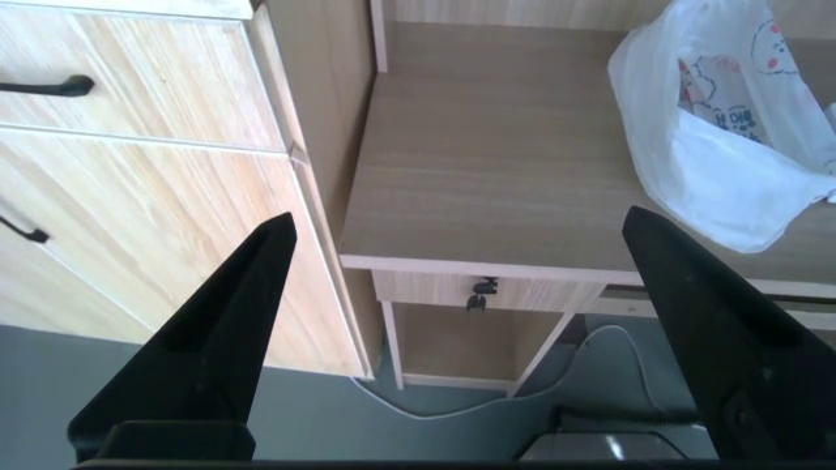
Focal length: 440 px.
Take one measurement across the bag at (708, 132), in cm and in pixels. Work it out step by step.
True size ≈ 21.7 cm
Opposite edges: (639, 178), (799, 72)
Apparent size = √((799 - 639)² + (178 - 72)²) = 192 px
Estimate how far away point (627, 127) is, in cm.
51.3
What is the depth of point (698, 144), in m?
0.390
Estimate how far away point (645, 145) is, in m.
0.463
